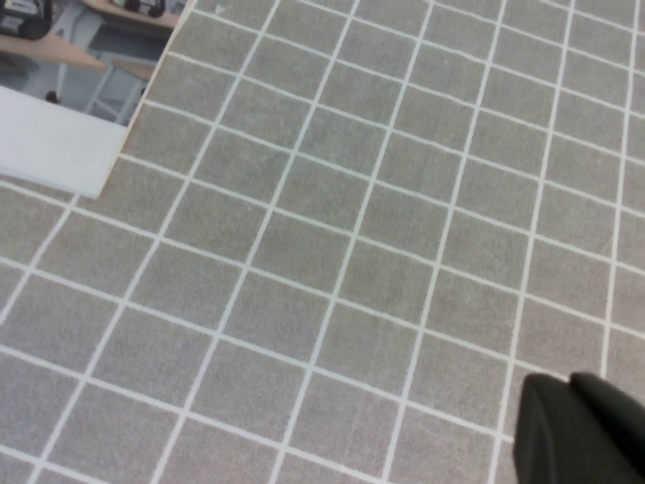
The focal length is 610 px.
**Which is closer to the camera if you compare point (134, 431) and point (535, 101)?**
point (134, 431)

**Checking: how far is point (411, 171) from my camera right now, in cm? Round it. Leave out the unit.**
37

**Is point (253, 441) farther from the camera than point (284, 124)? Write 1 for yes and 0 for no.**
0

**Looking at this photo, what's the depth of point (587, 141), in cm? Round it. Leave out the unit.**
40

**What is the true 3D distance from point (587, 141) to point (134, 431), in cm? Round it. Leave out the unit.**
32

